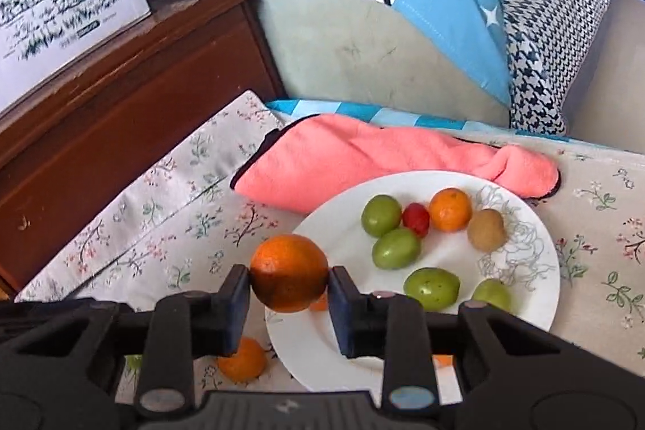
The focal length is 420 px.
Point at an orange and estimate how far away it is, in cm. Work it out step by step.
Pixel: (290, 269)
Edge pixels: (250, 273), (328, 273)
Apparent span = 328 - 250 = 78 px
Actual span ≈ 2.5 cm
Depth = focal length × actual span / apparent span = 420 × 2.5 / 78 = 13.5 cm
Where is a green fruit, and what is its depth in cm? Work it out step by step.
Pixel: (382, 213)
Edge pixels: (365, 231), (396, 200)
Apparent span = √((396 - 365)² + (231 - 200)²) = 44 px
Actual span ≈ 3.2 cm
Depth = focal length × actual span / apparent span = 420 × 3.2 / 44 = 30.5 cm
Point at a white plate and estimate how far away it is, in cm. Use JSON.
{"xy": [527, 264], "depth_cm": 24.4}
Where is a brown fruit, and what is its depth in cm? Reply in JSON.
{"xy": [486, 231], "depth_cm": 26.2}
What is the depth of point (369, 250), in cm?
31.1
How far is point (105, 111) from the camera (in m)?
0.427
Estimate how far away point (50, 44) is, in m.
0.407
